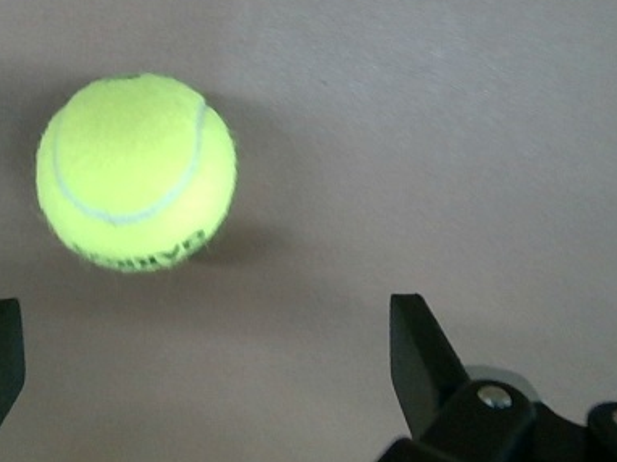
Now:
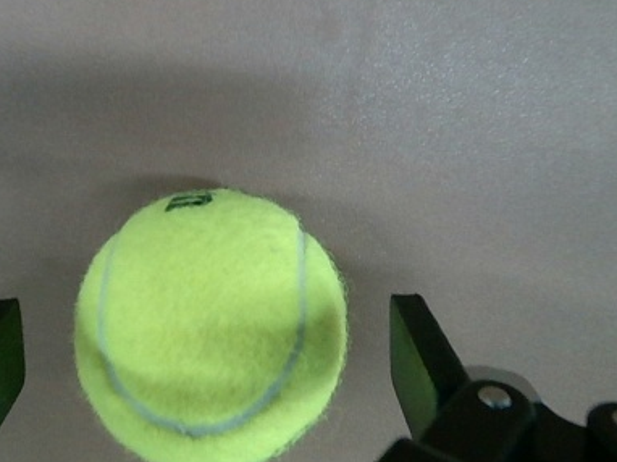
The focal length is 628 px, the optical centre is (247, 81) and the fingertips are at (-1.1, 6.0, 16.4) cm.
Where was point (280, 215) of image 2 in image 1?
[187, 89]
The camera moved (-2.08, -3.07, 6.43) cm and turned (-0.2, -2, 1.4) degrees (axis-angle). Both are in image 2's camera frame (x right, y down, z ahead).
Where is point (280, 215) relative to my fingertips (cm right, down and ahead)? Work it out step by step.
Same point in image 1: (187, 89)
Lens distortion: small
Corrected for the turn = (187, 89) rotated by (0.2, 2, -1.4) degrees = (209, 88)
Parallax in y = 88 - 215 = -127 px
Pixels from centre = 88 - 81 = 7 px
Depth = (focal length · move down - pixels from centre · move ahead) / parallax = (628 · (-3.07) - 7 · 6.43) / (-127) = (-1927.96 - 45.01) / (-127) = -1972.97 / (-127) = 15.5 cm
Right of the camera = (x - centre x) · depth / focal length = (280 - 247) · 15.5 / 628 = 0.8 cm
Down from the camera = (y - centre y) · depth / focal length = (215 - 81) · 15.5 / 628 = 3.3 cm
Offset = (right, down, depth) - fingertips = (0.8, 3.3, 15.5) - (-1.1, 6.0, 16.4) = (1.9, -2.7, -0.9) cm
Between the fingers? no
